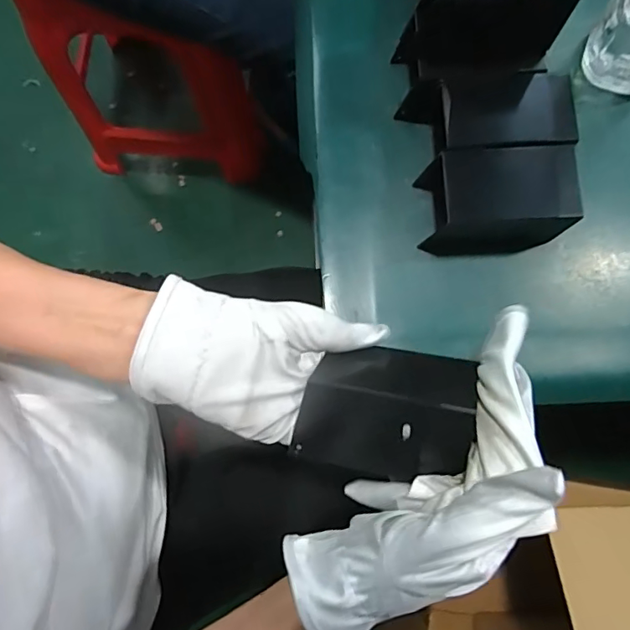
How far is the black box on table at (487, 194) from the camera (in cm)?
37.1
